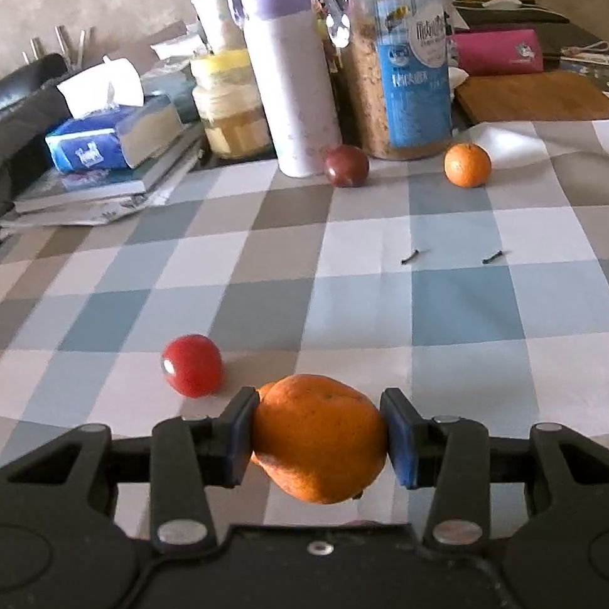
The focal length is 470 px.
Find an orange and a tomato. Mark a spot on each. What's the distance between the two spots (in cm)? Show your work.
Orange: pixel (319, 437), depth ≈ 11.4 cm
Tomato: pixel (190, 360), depth ≈ 24.7 cm
Gap across the image ≈ 7.1 cm
Depth gap = 24.7 - 11.4 = 13.3 cm
Straight-line distance = √(gap across the image² + depth gap²) = √(7.1² + 13.3²) = 15.1 cm
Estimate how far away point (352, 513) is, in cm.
19.2
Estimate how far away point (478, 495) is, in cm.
6.4
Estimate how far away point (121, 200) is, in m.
0.481
